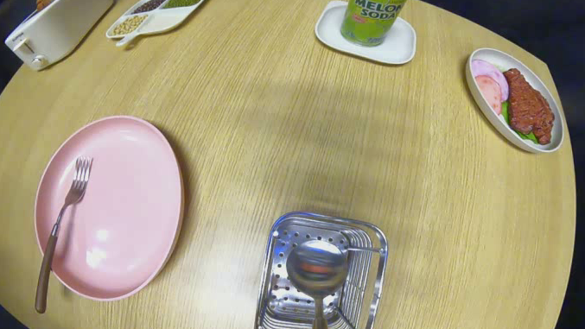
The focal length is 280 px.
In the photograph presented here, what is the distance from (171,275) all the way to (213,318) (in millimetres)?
62

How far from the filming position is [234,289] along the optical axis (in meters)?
0.233

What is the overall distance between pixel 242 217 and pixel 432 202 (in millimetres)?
196

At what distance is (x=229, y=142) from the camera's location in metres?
0.289

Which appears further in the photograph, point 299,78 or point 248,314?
point 299,78

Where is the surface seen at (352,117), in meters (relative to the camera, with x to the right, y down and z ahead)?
(0.063, -0.060, 0.304)

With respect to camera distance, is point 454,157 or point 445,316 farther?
point 454,157

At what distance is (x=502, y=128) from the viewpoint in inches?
11.12

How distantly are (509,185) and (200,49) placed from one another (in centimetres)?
44.3

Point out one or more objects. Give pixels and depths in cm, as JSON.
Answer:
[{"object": "counter", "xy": [279, 123], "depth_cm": 29.8}]

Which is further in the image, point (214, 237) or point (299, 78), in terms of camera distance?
point (299, 78)

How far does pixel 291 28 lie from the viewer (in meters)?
0.350

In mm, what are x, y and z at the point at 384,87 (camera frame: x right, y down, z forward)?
(107, -111, 321)

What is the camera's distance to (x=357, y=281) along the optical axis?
235 millimetres

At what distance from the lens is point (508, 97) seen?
31.5 centimetres

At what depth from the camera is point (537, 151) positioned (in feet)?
0.894

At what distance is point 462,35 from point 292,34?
28.7 centimetres

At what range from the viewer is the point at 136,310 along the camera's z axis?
0.220 metres
